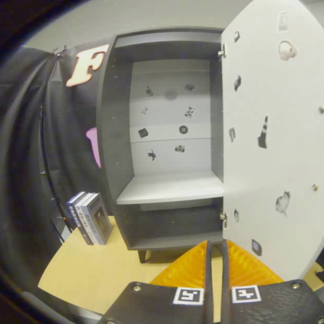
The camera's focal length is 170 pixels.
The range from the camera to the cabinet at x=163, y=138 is 74.3 cm.
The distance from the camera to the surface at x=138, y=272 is 52.1 cm.
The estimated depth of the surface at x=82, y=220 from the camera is 68.2 cm.
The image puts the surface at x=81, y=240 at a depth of 78.3 cm.
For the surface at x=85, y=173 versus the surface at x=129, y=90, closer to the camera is the surface at x=129, y=90.
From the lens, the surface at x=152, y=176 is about 75.4 cm away.
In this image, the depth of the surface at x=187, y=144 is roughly 74.1 cm.
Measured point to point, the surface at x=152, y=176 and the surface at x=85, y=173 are 38.7 cm apart.
